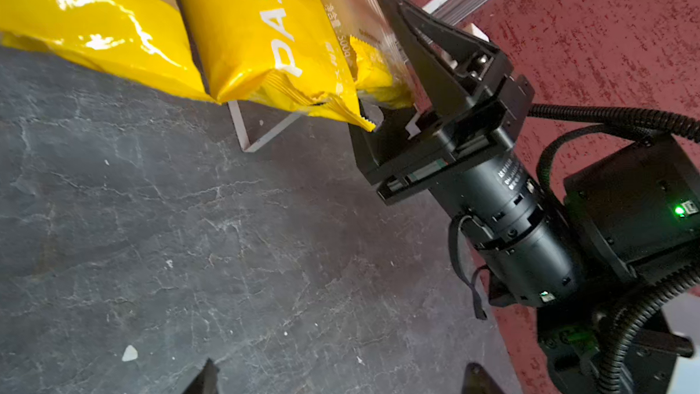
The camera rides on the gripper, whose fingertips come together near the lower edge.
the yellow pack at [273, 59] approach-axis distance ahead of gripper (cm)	8.0
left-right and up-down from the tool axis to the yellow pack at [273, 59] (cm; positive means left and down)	2.2, -5.6
